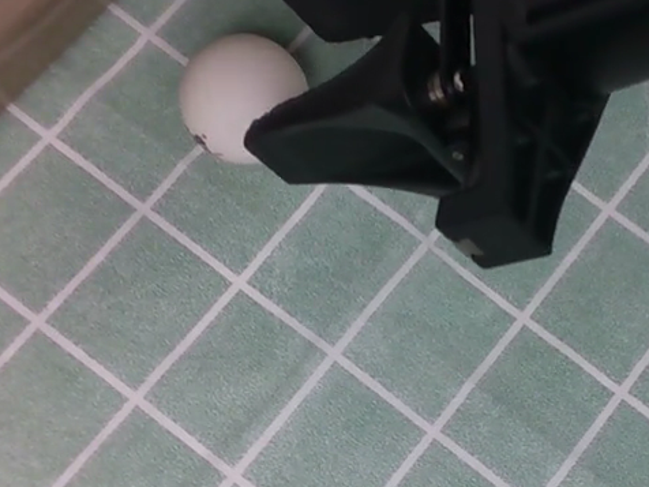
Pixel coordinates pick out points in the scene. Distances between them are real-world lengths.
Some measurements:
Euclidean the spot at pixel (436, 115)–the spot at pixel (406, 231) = 13.2 centimetres
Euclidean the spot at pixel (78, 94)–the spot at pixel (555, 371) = 17.5 centimetres
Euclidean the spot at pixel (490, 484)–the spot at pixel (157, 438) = 9.9 centimetres
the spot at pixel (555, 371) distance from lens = 37.4 centimetres
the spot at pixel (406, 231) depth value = 39.0 centimetres
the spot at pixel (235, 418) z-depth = 37.1 centimetres
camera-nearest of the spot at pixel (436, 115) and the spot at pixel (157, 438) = the spot at pixel (436, 115)
